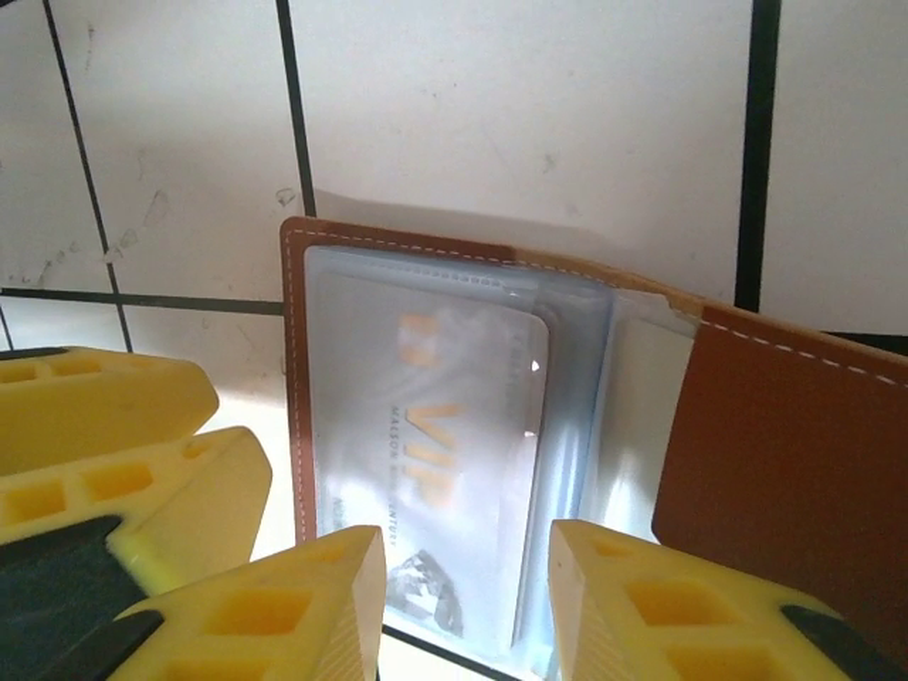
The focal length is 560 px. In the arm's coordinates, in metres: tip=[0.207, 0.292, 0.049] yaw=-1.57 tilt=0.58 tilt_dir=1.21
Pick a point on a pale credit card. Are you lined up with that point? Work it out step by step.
Pale credit card: at (454, 410)
Where the gripper would land: (533, 484)
Gap right in the picture ~ -0.017 m
Gap up in the picture ~ 0.013 m
Picture right, in the arm's axes = (cos(yaw), sin(yaw)) = (cos(-1.57), sin(-1.57)) = (0.001, -1.000)
Picture up, in the arm's axes = (-sin(yaw), cos(yaw)) = (1.000, 0.001)
Move = gap right * picture right + gap up * picture up = -0.017 * (0.001, -1.000) + 0.013 * (1.000, 0.001) = (0.013, 0.017) m
Goal = tip + move = (0.207, 0.292) + (0.013, 0.017) = (0.220, 0.309) m
Distance to move = sqrt(0.013**2 + 0.017**2) = 0.021 m
Lined up (within 0.02 m)? 0.021 >= 0.02, so no
